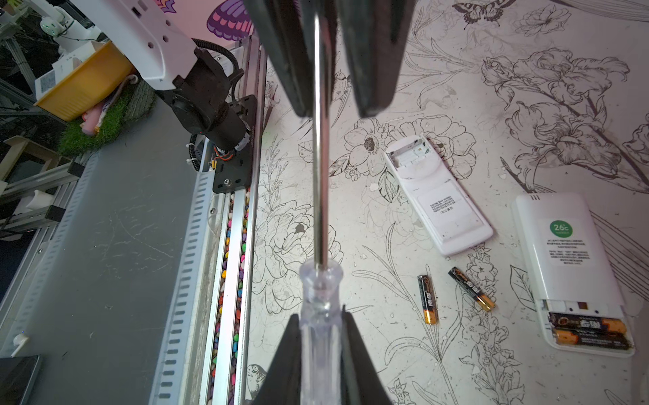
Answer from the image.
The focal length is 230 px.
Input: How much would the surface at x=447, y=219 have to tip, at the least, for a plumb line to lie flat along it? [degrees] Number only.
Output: 87
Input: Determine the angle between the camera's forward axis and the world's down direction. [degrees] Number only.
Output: 29
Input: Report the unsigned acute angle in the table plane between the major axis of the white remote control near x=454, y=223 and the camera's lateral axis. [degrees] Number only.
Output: 71
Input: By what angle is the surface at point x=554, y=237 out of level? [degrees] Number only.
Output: 2
